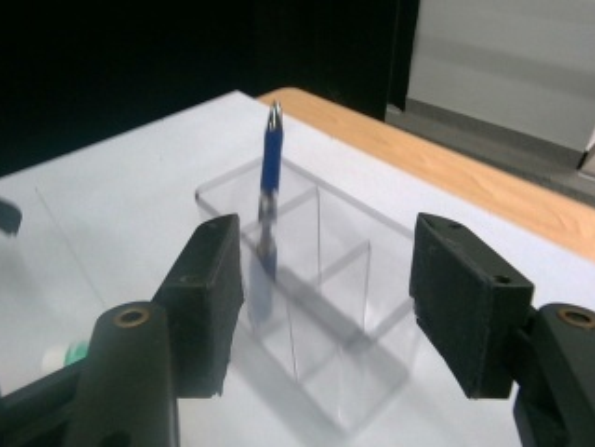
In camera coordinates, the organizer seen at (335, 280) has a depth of 21.5 cm.
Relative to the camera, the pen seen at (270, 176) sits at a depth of 24.9 cm.
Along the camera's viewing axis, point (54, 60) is 94.3 cm out.
